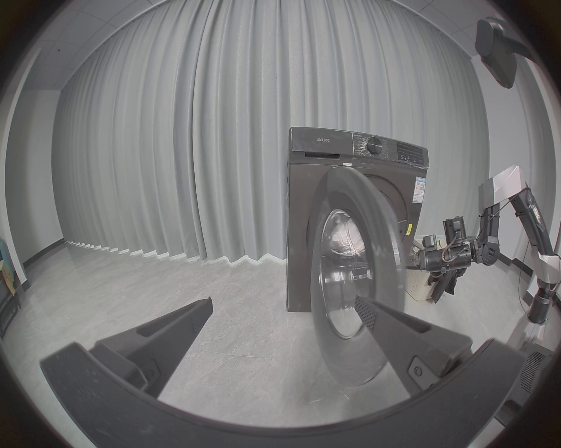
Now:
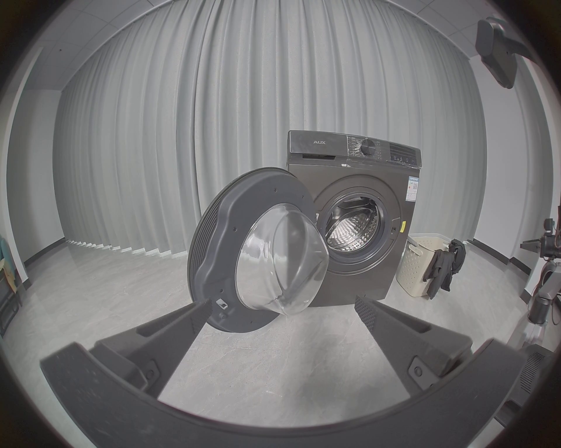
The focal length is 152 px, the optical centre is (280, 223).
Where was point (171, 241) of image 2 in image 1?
[169, 242]
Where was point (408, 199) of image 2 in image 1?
[414, 200]
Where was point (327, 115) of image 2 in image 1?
[329, 113]
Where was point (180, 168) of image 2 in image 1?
[178, 167]
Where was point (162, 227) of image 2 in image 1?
[159, 228]
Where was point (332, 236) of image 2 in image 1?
[334, 239]
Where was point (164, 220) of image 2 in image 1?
[161, 222]
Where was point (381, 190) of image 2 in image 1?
[387, 191]
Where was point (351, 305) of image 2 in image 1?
[352, 307]
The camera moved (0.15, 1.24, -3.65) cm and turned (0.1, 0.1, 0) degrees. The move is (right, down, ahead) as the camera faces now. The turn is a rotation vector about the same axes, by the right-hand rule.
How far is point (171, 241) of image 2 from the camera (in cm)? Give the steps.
Same point in image 1: (169, 242)
Lens distortion: too large to triangulate
Estimated depth ≈ 115.4 cm
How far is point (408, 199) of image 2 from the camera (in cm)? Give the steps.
Same point in image 1: (414, 200)
Lens distortion: too large to triangulate
Estimated depth ≈ 53.8 cm
